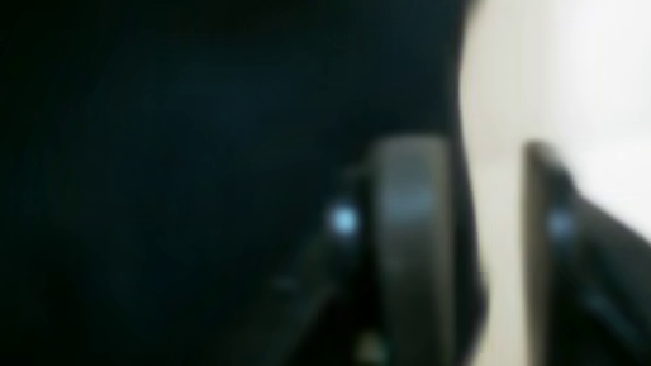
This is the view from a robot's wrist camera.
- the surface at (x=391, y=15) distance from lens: 181 millimeters
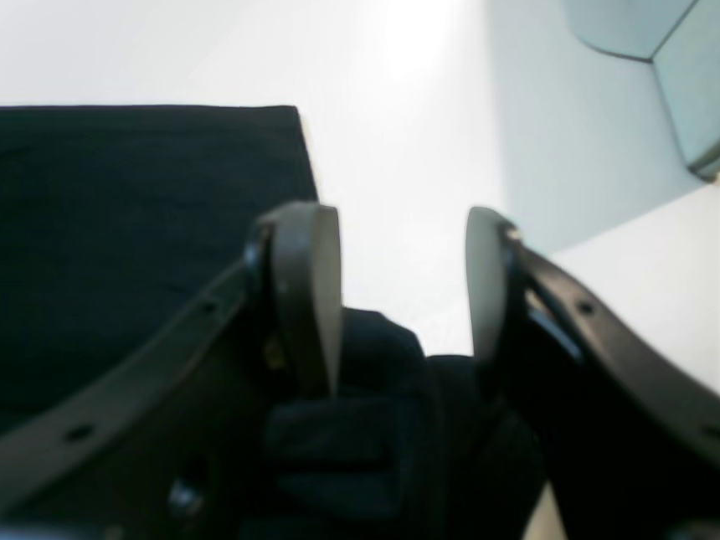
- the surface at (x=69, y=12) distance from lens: 262 millimeters
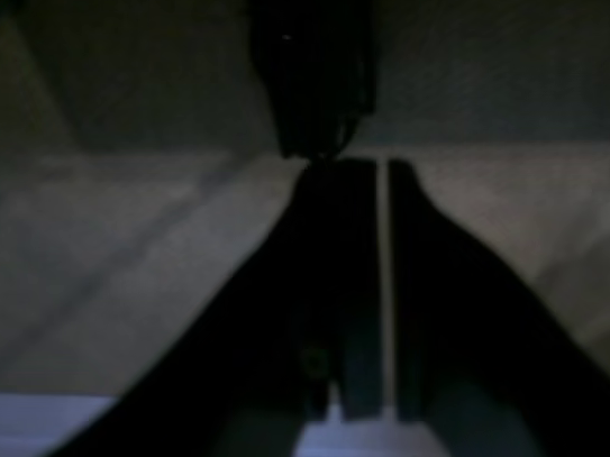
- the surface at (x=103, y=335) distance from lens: 1034 millimeters
